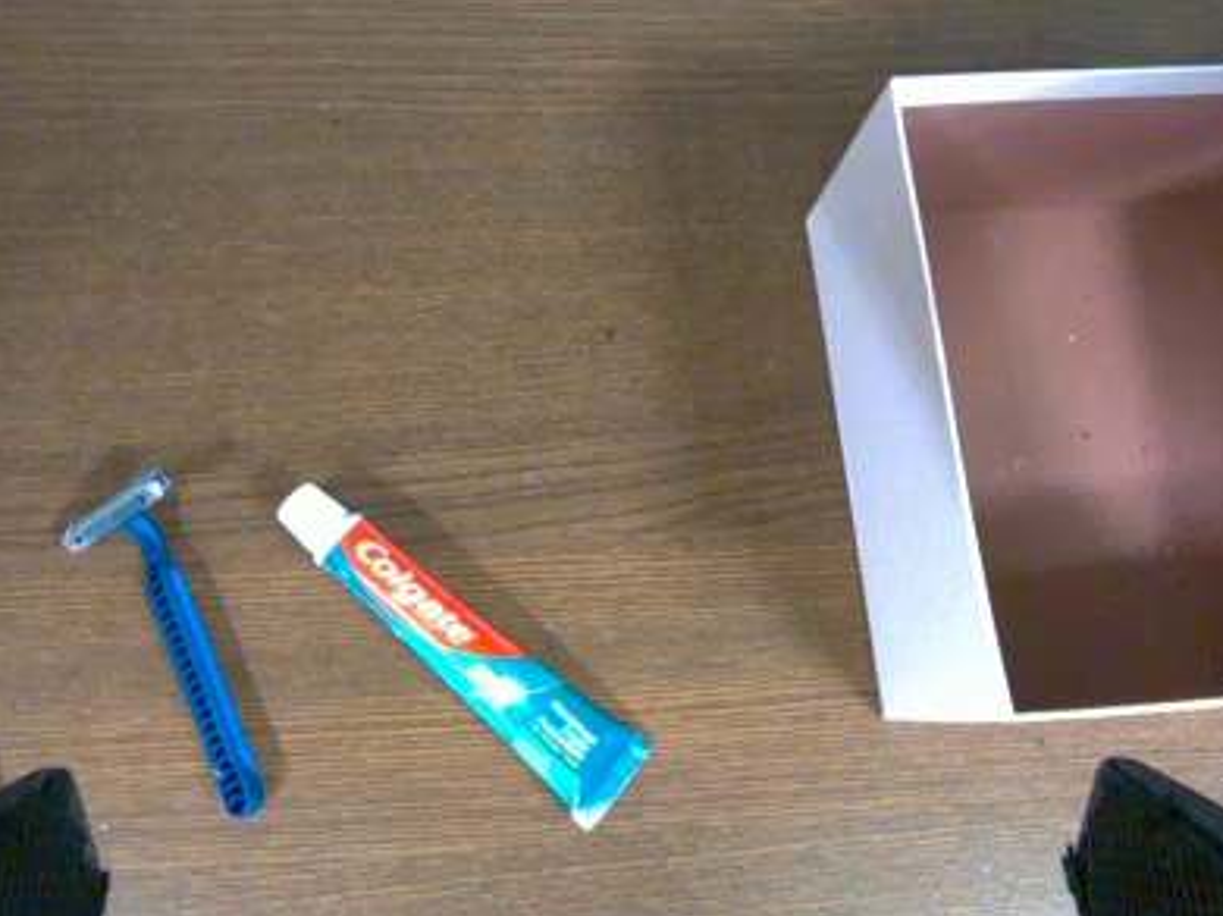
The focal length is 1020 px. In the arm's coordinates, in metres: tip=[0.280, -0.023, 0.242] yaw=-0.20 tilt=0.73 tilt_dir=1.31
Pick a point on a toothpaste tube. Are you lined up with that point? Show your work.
Toothpaste tube: at (581, 751)
Where the gripper would land if it went straight down: (544, 767)
Error right in the image: about 0.011 m
Error up in the image: about 0.005 m
Image right, in the arm's axes = (cos(yaw), sin(yaw)) = (cos(-0.20), sin(-0.20)) = (0.980, -0.199)
Image up, in the arm's axes = (-sin(yaw), cos(yaw)) = (0.199, 0.980)
Move = error right * image right + error up * image up = 0.011 * (0.980, -0.199) + 0.005 * (0.199, 0.980) = (0.012, 0.003) m
New position = tip + move = (0.280, -0.023) + (0.012, 0.003) = (0.292, -0.020) m
Distance to move = sqrt(0.012^2 + 0.003^2) = 0.012 m
Lined up (within 0.02 m)? 0.012 < 0.02, so yes
